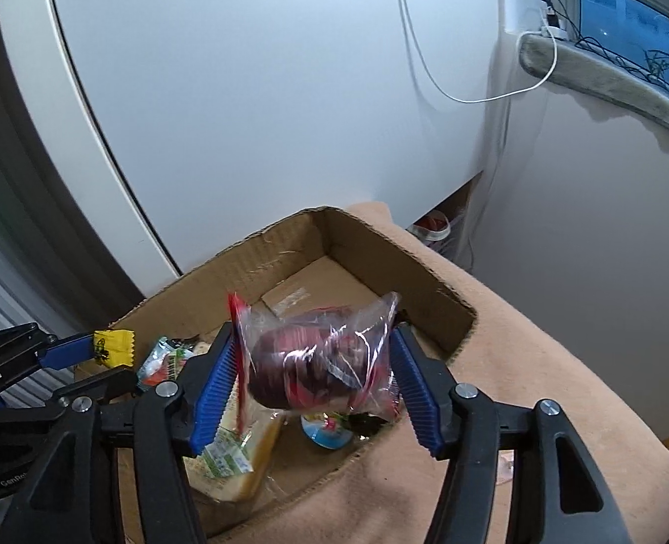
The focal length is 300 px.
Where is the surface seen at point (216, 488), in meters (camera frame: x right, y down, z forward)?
(-0.066, 0.129, 0.136)

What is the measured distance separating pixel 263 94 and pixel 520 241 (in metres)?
0.653

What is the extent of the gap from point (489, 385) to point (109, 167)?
0.323m

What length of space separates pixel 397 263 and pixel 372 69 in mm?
213

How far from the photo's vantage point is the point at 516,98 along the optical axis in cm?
43.9

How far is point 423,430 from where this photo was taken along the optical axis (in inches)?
2.88

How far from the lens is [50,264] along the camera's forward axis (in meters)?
0.257

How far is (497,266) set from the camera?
2.388 feet

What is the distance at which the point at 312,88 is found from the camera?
0.245 metres

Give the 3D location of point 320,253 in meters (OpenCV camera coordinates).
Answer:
(-0.013, -0.017, 0.290)

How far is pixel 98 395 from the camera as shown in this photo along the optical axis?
0.373 ft

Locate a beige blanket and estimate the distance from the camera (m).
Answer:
(533, 385), 0.190 m

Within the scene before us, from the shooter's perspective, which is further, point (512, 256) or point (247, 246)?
point (512, 256)

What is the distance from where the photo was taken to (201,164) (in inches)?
8.74

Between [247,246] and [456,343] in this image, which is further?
[247,246]

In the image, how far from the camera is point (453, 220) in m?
0.692

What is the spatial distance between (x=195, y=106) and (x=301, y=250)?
154 mm

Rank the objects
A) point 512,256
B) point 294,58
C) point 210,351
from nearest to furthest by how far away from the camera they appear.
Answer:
point 210,351
point 294,58
point 512,256

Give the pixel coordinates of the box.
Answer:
(434, 281)

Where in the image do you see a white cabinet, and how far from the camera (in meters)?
(261, 89), 0.215 meters
